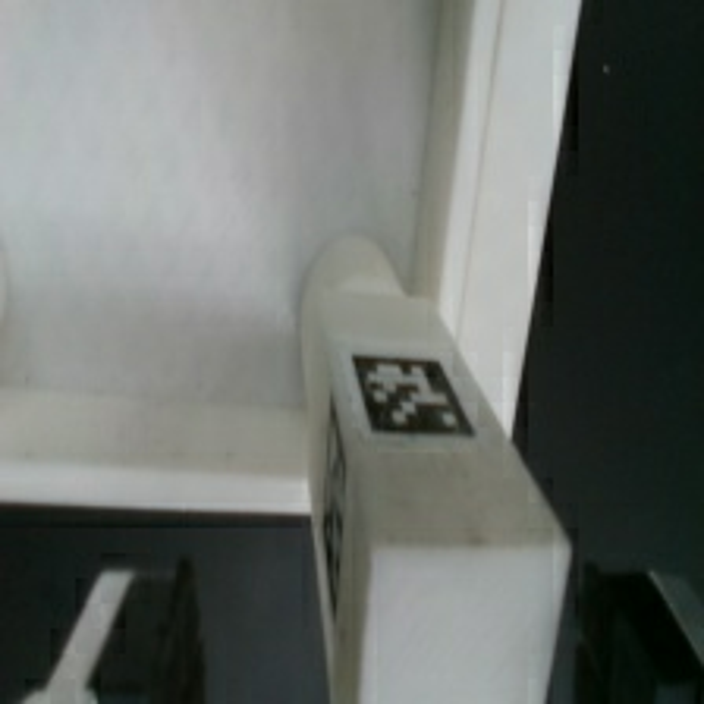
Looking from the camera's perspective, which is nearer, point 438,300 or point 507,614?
point 507,614

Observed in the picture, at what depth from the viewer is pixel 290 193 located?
0.142 meters

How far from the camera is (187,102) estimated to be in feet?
0.436

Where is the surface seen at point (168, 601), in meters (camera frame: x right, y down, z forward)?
(-0.029, 0.022, 0.076)

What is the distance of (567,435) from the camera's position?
18.2cm

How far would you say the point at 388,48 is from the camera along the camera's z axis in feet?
0.452

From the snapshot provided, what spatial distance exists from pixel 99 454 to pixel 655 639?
0.122 meters

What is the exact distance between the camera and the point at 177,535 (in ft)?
0.539

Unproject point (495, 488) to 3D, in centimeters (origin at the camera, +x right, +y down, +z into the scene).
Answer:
(2.1, 1.2, 7.6)

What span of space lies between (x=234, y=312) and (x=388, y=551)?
93 millimetres

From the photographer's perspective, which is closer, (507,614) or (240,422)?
(507,614)

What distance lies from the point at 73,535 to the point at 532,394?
0.155m

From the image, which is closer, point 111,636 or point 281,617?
point 111,636

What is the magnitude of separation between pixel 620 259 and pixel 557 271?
23 millimetres

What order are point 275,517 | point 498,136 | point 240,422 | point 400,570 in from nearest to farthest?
point 400,570
point 498,136
point 240,422
point 275,517

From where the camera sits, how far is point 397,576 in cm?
6.5

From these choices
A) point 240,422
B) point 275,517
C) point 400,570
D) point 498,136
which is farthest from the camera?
point 275,517

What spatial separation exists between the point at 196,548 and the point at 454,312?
0.097 m

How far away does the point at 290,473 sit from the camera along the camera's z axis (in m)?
0.134

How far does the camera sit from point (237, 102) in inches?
5.30

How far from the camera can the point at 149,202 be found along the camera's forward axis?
136 mm

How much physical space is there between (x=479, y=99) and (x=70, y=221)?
0.108 metres

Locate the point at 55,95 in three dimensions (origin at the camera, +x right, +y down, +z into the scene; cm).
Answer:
(-7.7, -3.6, 12.7)
